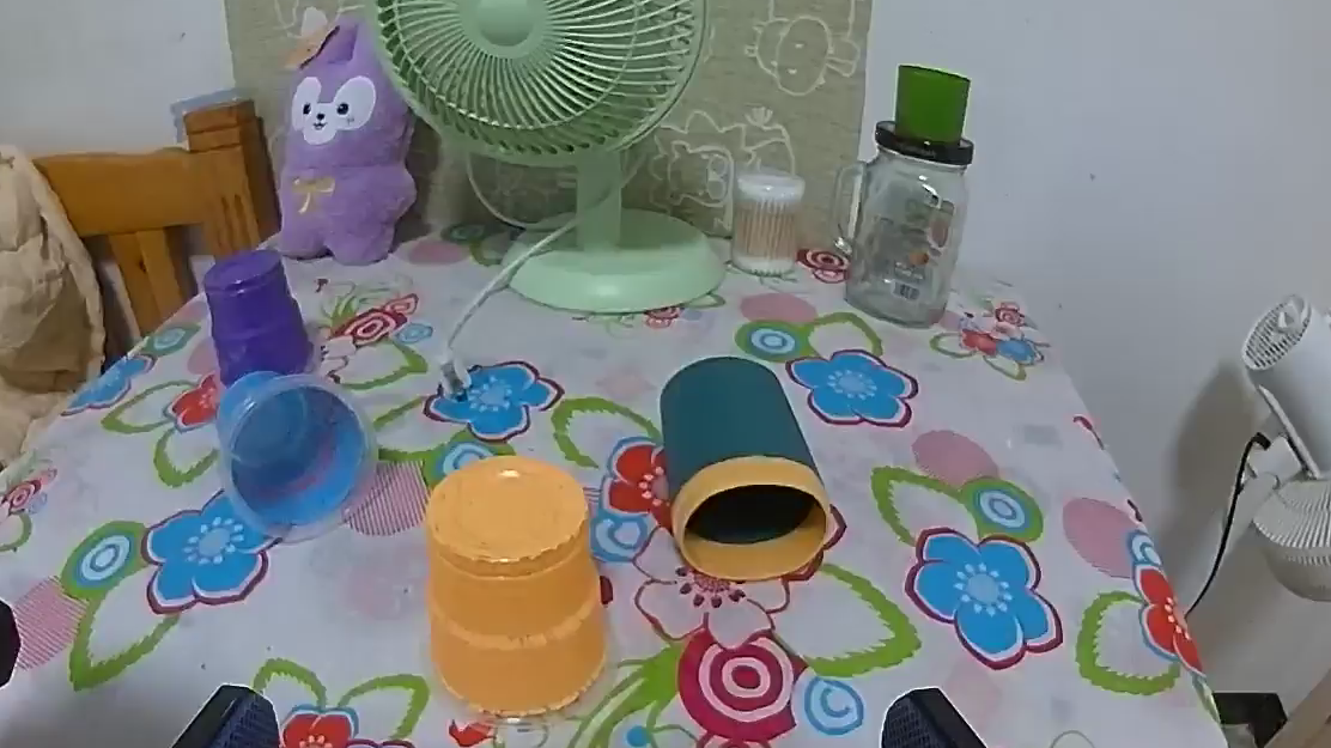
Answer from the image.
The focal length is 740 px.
Depth-wise, which is further back, the purple cup seen at (261,333) or the orange cup seen at (514,608)? Answer in a sentence. Comparing the orange cup seen at (514,608) and the purple cup seen at (261,333), the more distant object is the purple cup.
Edge to edge, how wide is the orange cup seen at (514,608)? Answer in a sentence. The orange cup seen at (514,608) has a width of 5.7 cm.
If I drew a straight line from the small jar seen at (766,204) to the orange cup seen at (514,608), how long would it be? Answer in a sentence. The segment joining the small jar seen at (766,204) and the orange cup seen at (514,608) has a length of 42.6 cm.
The orange cup seen at (514,608) — real length? Answer in a sentence. The longest visible dimension of the orange cup seen at (514,608) is 9.2 cm.
